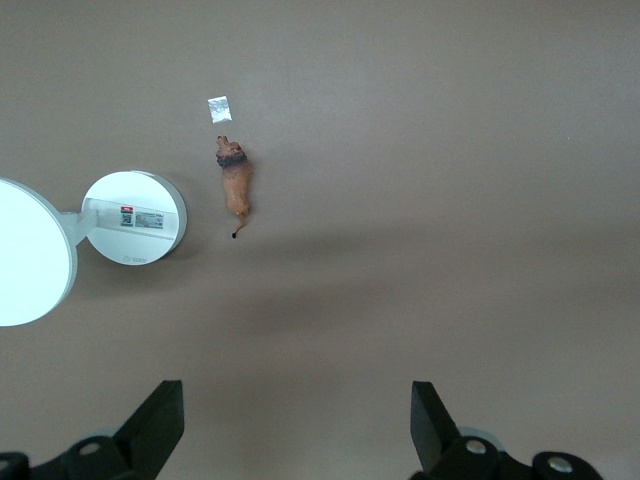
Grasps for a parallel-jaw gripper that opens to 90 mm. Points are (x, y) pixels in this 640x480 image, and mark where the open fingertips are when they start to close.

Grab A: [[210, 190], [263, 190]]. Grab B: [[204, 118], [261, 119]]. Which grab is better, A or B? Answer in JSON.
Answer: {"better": "A", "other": "misses"}

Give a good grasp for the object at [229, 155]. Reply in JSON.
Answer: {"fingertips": [[215, 184], [255, 181]]}

